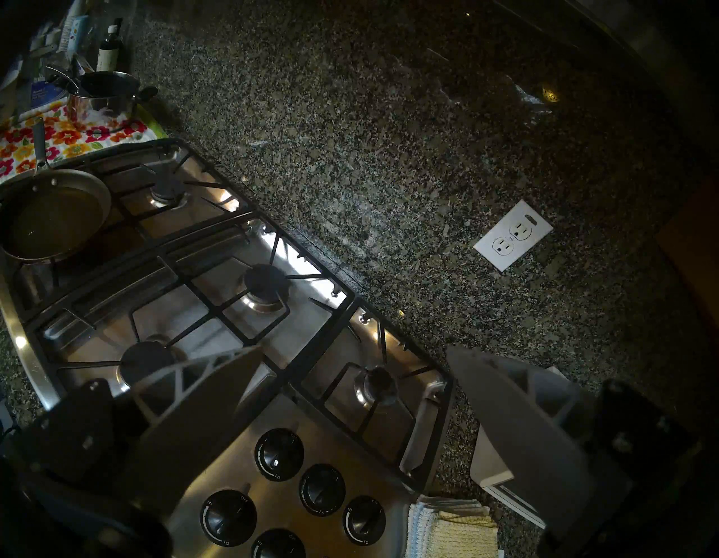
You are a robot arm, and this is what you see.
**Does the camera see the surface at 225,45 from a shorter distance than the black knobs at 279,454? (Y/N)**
N.

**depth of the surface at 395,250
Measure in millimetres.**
About 561 mm.

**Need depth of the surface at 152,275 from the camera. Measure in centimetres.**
About 40.1 cm.

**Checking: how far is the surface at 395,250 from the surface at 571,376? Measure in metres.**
About 0.443 m.

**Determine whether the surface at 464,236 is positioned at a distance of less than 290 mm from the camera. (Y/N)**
N.

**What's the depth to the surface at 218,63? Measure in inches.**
About 21.6 in.

